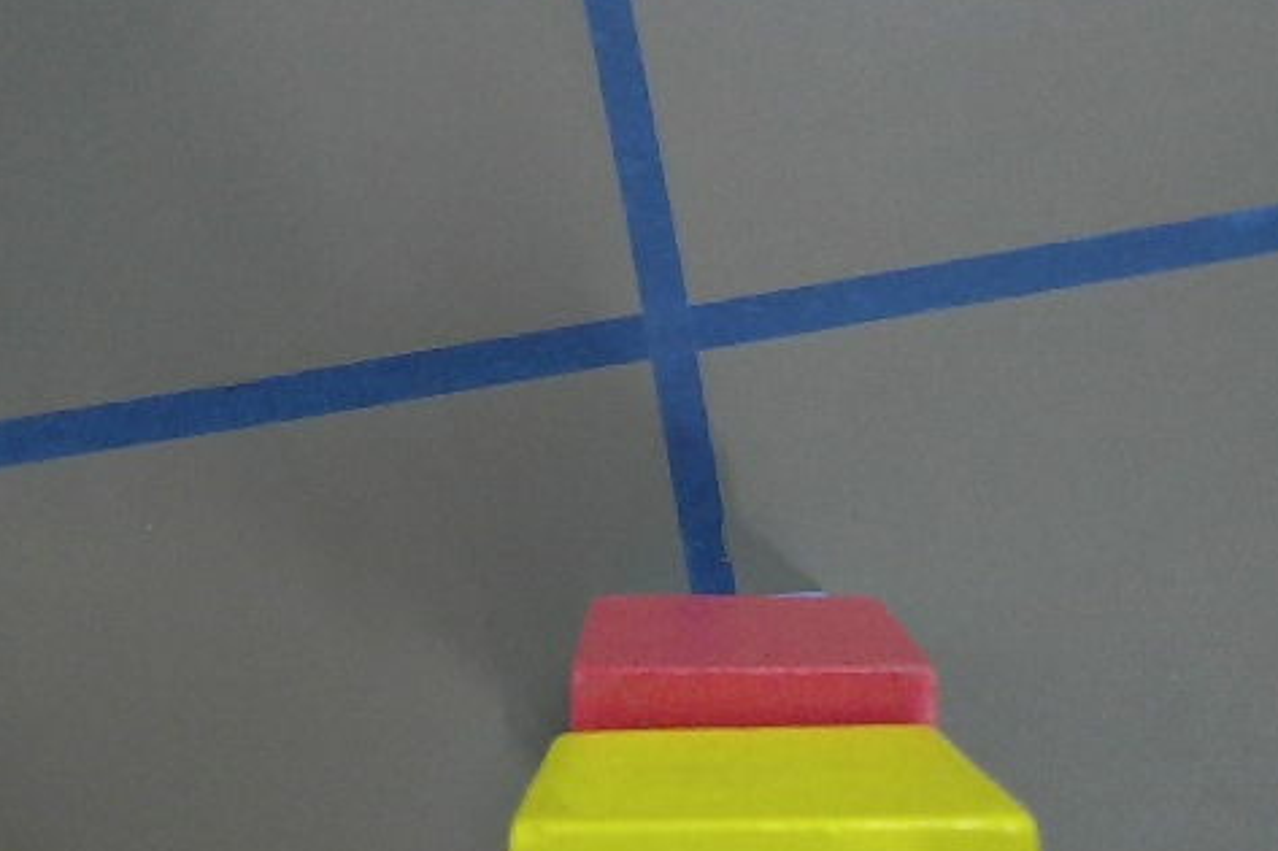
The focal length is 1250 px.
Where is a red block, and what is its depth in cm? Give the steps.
Location: (666, 660)
Edge pixels: (578, 664), (926, 656)
Size in pixels = √((926 − 578)² + (664 − 656)²) = 348 px
True size ≈ 5.3 cm
Depth = focal length × true size / size in pixels = 1250 × 5.3 / 348 = 19.0 cm
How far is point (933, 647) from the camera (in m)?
0.271
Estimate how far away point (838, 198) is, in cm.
27.0
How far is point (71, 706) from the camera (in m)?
0.273
